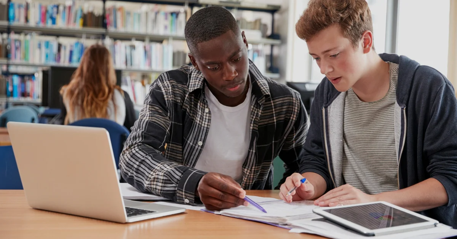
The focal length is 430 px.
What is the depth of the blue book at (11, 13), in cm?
504.3
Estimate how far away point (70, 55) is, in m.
5.152
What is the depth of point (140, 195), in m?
1.216
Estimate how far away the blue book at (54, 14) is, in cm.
507.4
